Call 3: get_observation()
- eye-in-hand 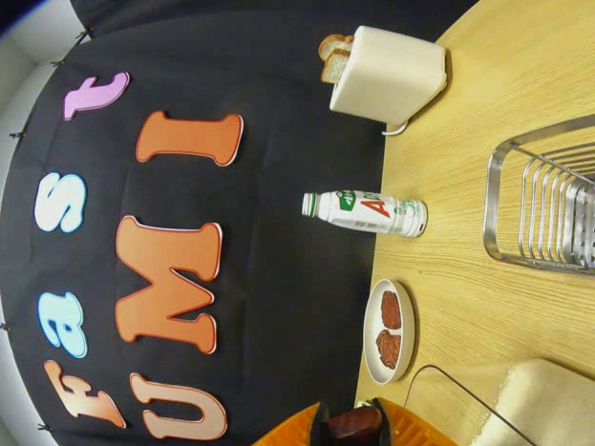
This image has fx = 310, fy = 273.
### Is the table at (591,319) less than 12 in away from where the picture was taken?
Yes

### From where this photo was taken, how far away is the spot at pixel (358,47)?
13.9 in

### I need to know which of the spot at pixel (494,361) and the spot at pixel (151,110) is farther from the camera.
The spot at pixel (151,110)

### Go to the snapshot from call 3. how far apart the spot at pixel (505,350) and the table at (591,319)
4.2 in

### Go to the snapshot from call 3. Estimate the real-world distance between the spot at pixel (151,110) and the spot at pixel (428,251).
33.6 in

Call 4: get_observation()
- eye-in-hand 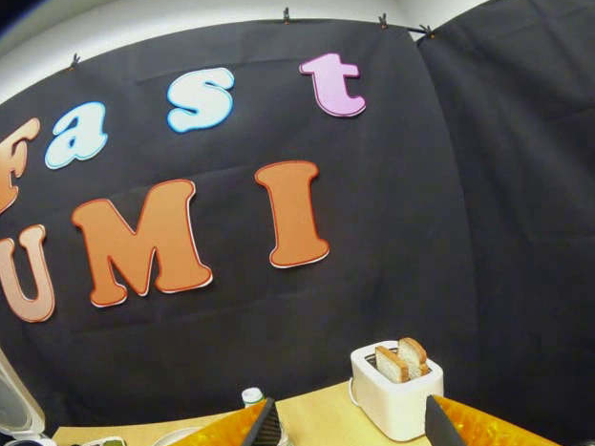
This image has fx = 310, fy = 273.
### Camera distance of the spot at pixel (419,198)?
35.8 in

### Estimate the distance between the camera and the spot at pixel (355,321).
33.6 in

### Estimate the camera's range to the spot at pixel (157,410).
28.1 in

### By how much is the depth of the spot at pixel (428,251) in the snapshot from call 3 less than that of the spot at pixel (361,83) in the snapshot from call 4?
19.7 in

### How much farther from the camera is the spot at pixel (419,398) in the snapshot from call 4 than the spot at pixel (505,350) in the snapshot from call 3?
7.2 in

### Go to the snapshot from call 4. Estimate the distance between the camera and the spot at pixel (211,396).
29.7 in

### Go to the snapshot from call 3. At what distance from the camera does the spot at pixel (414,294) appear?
17.7 in

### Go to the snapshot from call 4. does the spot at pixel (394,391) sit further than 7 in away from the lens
Yes

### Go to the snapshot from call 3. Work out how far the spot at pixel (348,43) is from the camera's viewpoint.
15.2 in

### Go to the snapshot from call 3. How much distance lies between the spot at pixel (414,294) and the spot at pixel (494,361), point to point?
9.0 in

